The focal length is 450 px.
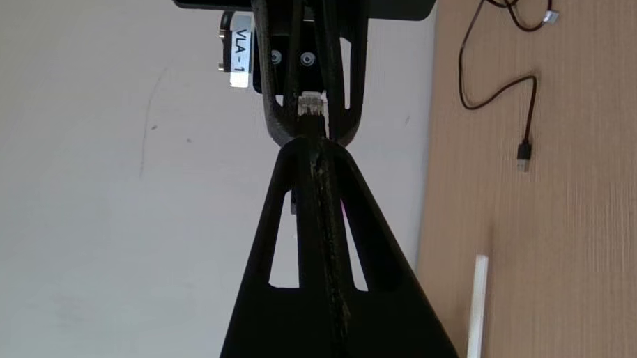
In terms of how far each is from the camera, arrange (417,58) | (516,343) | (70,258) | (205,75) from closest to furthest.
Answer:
(516,343) < (70,258) < (205,75) < (417,58)

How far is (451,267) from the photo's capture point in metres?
0.54

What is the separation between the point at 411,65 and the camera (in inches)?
26.20

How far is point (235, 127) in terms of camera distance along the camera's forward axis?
0.57 m

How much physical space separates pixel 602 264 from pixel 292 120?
333 mm

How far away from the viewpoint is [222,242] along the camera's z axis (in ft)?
1.78

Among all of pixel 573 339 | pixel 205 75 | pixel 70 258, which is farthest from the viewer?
pixel 205 75

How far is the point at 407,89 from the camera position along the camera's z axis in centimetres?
65.5

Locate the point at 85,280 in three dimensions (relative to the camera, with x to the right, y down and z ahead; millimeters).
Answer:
(-268, 116, 496)

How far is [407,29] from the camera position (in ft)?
2.23

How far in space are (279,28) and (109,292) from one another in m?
0.46

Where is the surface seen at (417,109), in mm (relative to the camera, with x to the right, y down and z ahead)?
(137, -98, 653)

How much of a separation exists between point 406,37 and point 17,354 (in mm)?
643

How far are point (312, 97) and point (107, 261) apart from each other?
455mm

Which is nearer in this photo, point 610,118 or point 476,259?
point 610,118

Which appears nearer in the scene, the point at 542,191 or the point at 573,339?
the point at 573,339

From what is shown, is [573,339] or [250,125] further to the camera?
[250,125]

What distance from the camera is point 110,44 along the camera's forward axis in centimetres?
54.3

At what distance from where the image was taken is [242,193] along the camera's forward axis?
557 mm

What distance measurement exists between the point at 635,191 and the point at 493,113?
19.1 centimetres

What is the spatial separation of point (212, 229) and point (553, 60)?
40.2 centimetres

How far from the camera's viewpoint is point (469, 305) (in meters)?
0.49

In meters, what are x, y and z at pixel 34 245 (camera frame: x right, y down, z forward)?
(-0.324, 0.076, 0.486)
